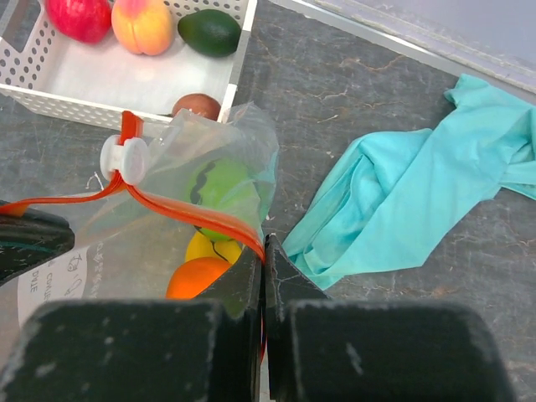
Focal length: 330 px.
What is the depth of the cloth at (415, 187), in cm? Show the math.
Actual span ≈ 15.7 cm
Edge pixels: (382, 132), (444, 235)
Apparent span = √((444 − 382)² + (235 − 132)²) = 120 px
Depth = focal length × actual span / apparent span = 330 × 15.7 / 120 = 43.2 cm
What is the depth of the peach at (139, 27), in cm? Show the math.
Actual span ≈ 7.9 cm
Edge pixels: (112, 27), (172, 27)
Apparent span = 172 − 112 = 60 px
Depth = focal length × actual span / apparent span = 330 × 7.9 / 60 = 43.5 cm
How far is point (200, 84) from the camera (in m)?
0.477
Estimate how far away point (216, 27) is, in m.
0.436
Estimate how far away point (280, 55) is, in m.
0.501
